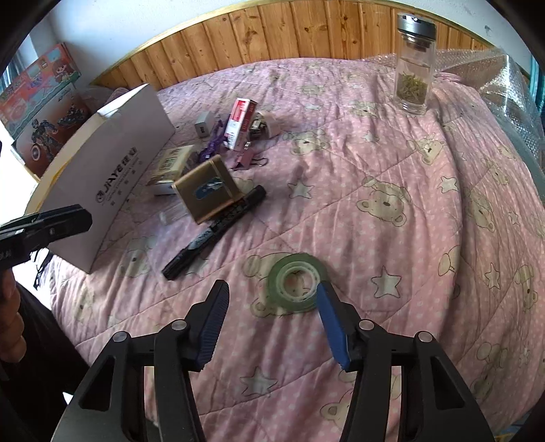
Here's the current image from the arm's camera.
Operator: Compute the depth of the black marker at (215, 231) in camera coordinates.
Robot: 19.6 centimetres
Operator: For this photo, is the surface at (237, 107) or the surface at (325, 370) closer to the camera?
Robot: the surface at (325, 370)
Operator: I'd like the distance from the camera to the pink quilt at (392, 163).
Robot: 20.9 centimetres
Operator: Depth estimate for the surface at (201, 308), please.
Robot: 8.9 centimetres
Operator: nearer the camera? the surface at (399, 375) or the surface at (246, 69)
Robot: the surface at (399, 375)
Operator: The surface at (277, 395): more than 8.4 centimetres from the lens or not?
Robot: yes
